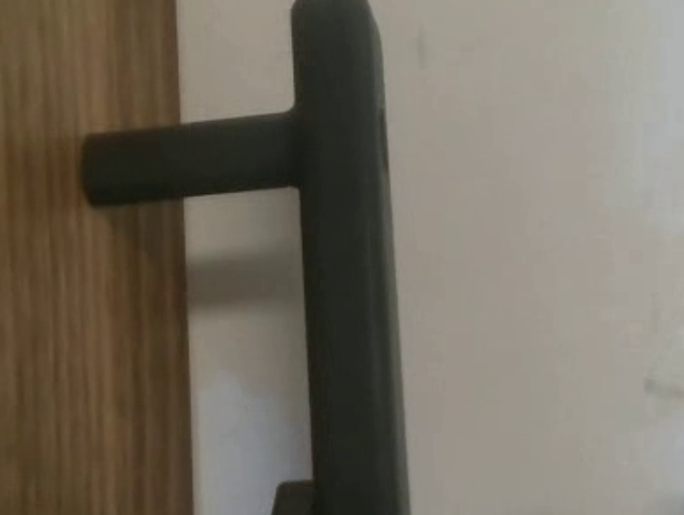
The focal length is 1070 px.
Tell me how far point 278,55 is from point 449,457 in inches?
4.24

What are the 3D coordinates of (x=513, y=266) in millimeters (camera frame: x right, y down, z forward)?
(40, 2, 248)

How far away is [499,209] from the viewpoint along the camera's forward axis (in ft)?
0.824

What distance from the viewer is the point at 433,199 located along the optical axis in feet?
0.836

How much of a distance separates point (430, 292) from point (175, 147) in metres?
0.082

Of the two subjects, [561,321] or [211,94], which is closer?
[561,321]

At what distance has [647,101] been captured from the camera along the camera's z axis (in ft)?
0.816

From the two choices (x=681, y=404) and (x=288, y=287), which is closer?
(x=681, y=404)

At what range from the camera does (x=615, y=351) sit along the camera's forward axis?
0.239 m

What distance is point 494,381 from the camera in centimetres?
24.4

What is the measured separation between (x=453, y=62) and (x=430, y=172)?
0.027 meters

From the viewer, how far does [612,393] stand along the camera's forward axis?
23.8 cm

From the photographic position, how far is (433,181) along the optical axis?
256 mm

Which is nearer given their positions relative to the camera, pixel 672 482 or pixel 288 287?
pixel 672 482

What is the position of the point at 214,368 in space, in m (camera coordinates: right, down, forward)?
(-0.031, 0.027, 0.258)

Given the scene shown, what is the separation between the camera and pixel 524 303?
0.806 feet

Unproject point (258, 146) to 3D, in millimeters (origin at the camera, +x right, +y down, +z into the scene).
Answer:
(-15, -20, 192)

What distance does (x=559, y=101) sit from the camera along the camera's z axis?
0.253 meters

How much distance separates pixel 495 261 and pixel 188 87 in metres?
0.090

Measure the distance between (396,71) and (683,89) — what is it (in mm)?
67

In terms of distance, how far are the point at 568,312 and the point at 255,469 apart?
82mm
